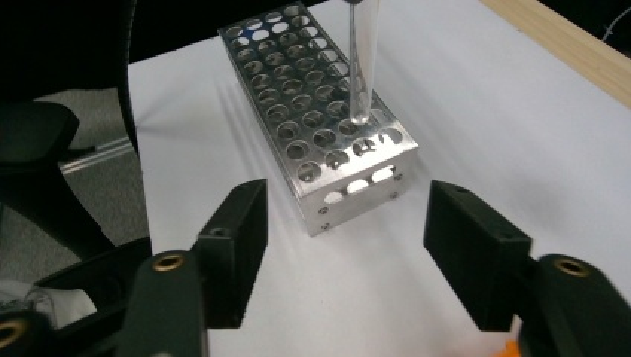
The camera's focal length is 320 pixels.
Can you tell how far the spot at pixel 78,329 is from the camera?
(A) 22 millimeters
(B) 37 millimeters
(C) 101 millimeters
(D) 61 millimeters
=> (D)
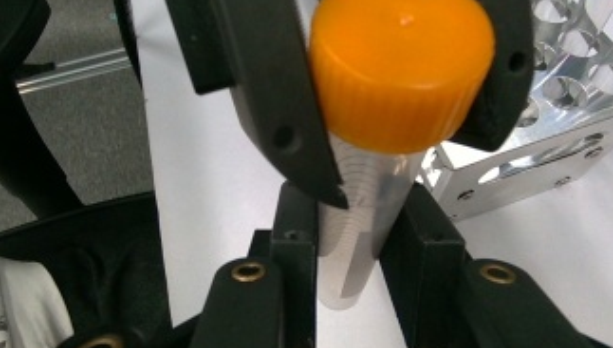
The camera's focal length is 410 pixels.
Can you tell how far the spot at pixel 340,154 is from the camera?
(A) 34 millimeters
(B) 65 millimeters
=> (B)
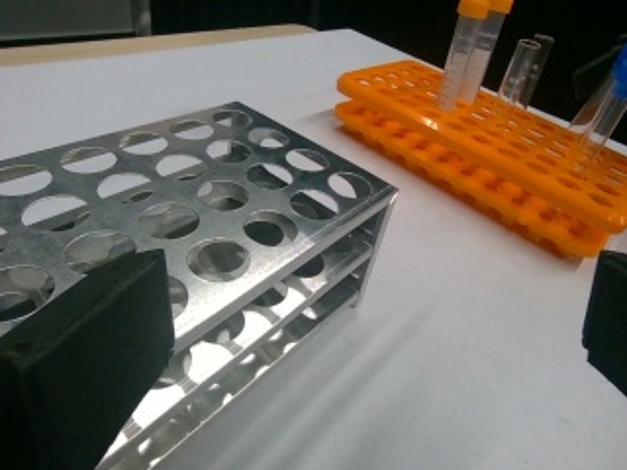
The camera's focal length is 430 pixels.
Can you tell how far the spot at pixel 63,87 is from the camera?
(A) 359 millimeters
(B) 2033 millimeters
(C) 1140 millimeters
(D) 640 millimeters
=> (A)
